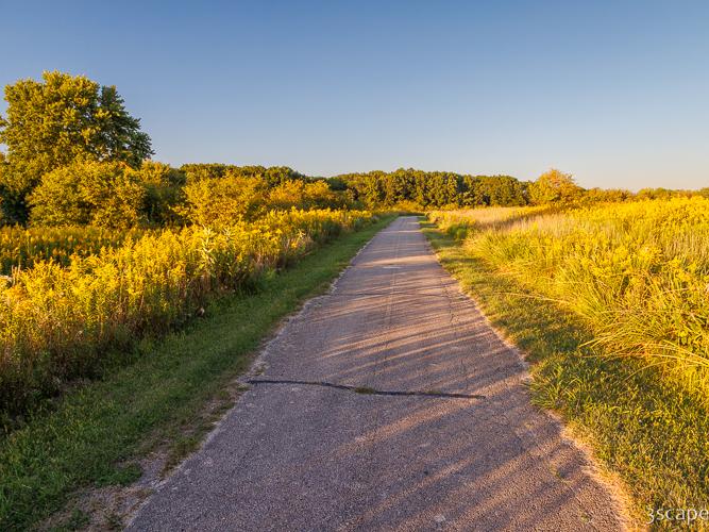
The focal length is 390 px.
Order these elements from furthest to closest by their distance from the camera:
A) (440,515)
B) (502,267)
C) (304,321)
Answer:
1. (502,267)
2. (304,321)
3. (440,515)

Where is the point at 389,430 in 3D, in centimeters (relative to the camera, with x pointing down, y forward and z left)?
(139, 333, -30)

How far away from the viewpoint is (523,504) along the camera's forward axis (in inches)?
96.4

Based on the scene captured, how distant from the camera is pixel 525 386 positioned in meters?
4.12

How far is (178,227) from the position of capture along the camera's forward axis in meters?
15.6

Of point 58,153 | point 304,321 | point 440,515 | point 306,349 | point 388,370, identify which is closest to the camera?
point 440,515

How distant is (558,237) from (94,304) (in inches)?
386

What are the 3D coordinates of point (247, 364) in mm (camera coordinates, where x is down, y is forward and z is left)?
(1232, 4970, 1339)

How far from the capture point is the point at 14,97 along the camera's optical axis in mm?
26511

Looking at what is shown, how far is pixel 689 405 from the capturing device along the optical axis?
140 inches

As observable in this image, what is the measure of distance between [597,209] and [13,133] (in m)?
34.7

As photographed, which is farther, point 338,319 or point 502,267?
point 502,267

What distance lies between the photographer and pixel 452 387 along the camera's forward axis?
4.13 meters

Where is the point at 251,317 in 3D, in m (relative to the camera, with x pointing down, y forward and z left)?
(0.91, 6.98, 1.81)

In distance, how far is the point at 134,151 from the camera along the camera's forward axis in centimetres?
3085

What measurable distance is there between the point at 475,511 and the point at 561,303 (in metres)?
5.67

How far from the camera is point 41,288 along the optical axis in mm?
4948

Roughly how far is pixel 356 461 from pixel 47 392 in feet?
11.3

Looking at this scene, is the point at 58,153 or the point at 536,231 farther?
the point at 58,153

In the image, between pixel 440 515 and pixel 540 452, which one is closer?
pixel 440 515

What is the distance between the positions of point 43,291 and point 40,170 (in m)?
27.7

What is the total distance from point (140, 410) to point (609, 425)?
4.15 m

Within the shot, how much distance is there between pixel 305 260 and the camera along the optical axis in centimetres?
1452
